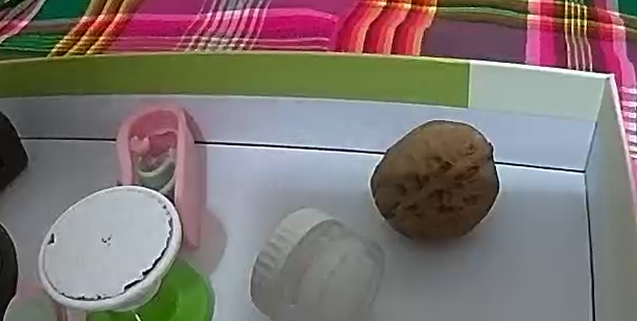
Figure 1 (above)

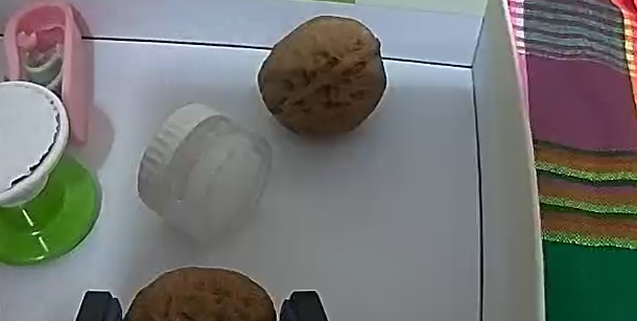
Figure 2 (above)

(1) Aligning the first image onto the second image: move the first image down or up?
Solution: up
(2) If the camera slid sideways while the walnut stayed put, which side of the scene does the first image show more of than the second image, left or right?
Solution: left
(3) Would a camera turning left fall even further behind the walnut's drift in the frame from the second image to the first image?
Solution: yes
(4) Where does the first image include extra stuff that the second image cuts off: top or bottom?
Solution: top
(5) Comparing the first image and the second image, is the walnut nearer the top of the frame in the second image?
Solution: yes
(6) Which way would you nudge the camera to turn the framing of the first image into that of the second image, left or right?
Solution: right
